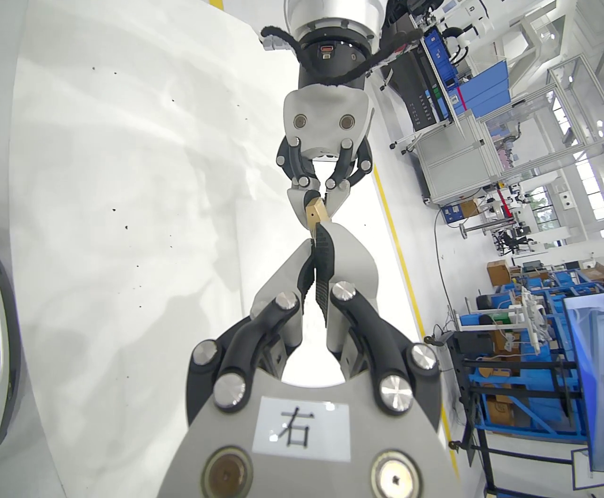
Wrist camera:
Report the depth value at pixel (272, 88). In mm, please. Format: JSON
Answer:
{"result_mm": 402}
Report the depth value at pixel (186, 306). In mm, please. Format: JSON
Answer:
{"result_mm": 230}
Report the depth value at pixel (171, 119). In mm, please. Format: JSON
Answer:
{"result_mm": 269}
Report the depth value at pixel (456, 16). In mm, please. Format: JSON
Answer:
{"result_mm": 2957}
